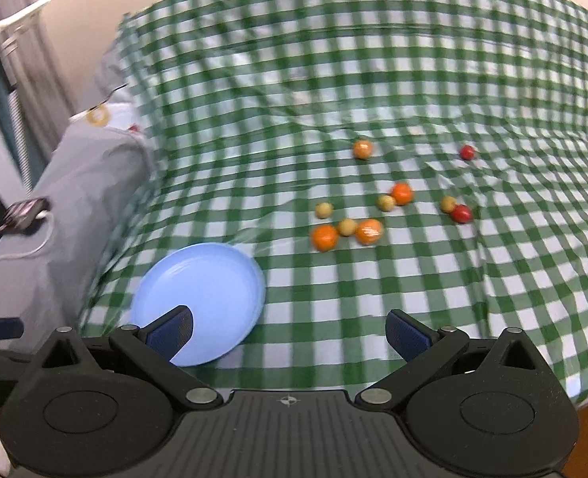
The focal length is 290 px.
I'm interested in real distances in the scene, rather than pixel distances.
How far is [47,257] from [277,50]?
0.604 m

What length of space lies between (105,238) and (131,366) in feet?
1.648

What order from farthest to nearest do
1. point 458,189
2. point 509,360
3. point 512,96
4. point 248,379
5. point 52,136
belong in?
point 52,136 > point 512,96 > point 458,189 > point 248,379 > point 509,360

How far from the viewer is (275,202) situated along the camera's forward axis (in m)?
0.523

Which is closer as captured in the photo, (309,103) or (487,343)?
(487,343)

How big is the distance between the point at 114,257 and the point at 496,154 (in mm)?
797

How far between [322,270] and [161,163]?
1.471 ft

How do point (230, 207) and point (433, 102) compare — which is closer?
point (230, 207)

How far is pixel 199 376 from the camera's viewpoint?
328mm

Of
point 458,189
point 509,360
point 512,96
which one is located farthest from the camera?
point 512,96

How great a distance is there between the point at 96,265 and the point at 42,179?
231 millimetres

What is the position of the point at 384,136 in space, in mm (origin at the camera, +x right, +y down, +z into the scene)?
(195, -220, 593)

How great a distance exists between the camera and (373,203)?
48.5 centimetres

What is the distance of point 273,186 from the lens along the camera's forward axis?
1.814 ft

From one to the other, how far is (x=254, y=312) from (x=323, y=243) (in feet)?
0.460

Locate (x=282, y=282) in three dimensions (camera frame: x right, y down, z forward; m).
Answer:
(-0.016, 0.060, 0.410)

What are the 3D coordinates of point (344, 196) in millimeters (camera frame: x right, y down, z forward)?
(87, -73, 503)

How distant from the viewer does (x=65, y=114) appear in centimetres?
77.2

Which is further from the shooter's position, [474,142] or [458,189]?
[474,142]

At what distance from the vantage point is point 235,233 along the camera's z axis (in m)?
0.492

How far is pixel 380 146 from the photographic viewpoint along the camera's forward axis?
0.573m

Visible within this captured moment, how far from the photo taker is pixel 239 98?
0.619 meters

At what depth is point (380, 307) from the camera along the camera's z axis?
14.03 inches
